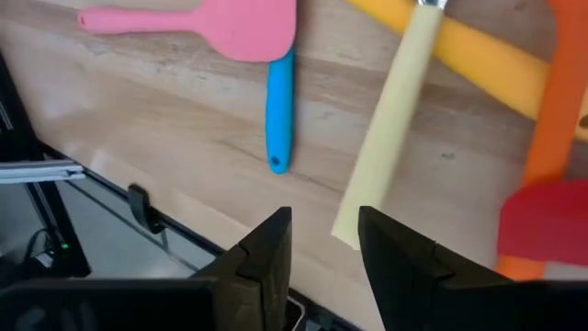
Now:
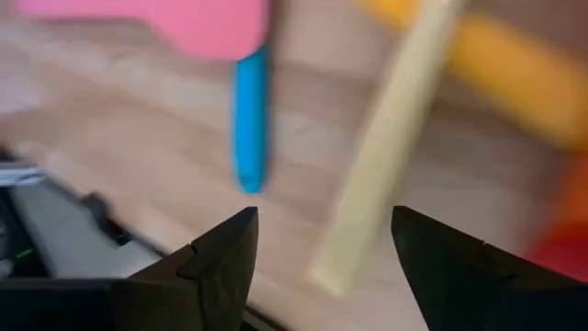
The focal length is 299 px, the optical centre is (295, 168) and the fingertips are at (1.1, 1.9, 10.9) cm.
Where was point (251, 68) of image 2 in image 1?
[281, 67]
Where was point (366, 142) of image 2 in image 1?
[370, 130]
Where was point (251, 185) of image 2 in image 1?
[279, 167]
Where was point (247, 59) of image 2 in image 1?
[278, 60]
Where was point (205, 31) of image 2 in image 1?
[244, 39]
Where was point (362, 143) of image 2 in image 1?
[368, 131]
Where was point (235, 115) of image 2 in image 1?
[267, 106]
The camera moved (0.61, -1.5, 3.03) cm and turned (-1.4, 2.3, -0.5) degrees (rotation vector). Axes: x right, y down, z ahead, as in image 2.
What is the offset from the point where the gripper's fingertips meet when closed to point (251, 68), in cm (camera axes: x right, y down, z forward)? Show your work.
Same point in image 1: (281, 67)
Lens distortion: small
Without the rotation = (281, 67) rotated by (1.4, -2.3, 0.5) degrees = (270, 58)
Disparity in x = 270 - 251 = 19 px
Pixels from centre = 270 - 295 = -25 px
Depth = (focal length × move right - pixels from centre × move ahead) / disparity = (299 × 0.61 - (-25) × 3.03) / 19 = (182.39 - (-75.75)) / 19 = 258.14 / 19 = 13.6 cm
Right of the camera = (x - centre x) × depth / focal length = (251 - 295) × 13.6 / 299 = -2.0 cm
Down from the camera = (y - centre y) × depth / focal length = (68 - 168) × 13.6 / 299 = -4.5 cm
From the fingertips = (right, down, depth) - fingertips = (-2.0, -4.5, 13.6) - (1.1, 1.9, 10.9) = (-3.1, -6.4, 2.7) cm
If I closed now, would that point be between the fingertips? no
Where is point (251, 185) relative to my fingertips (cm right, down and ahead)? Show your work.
Same point in image 1: (279, 167)
Lens distortion: small
Without the rotation = (279, 167) rotated by (1.4, -2.3, 0.5) degrees = (267, 159)
Disparity in y = 159 - 185 = -26 px
Pixels from centre = 159 - 168 = -9 px
Depth = (focal length × move down - pixels from centre × move ahead) / disparity = (299 × (-1.5) - (-9) × 3.03) / (-26) = (-448.5 - (-27.27)) / (-26) = -421.23 / (-26) = 16.2 cm
Right of the camera = (x - centre x) × depth / focal length = (251 - 295) × 16.2 / 299 = -2.4 cm
Down from the camera = (y - centre y) × depth / focal length = (185 - 168) × 16.2 / 299 = 0.9 cm
From the fingertips = (right, down, depth) - fingertips = (-2.4, 0.9, 16.2) - (1.1, 1.9, 10.9) = (-3.5, -1.0, 5.3) cm
If I closed now, would that point be between the fingertips? no
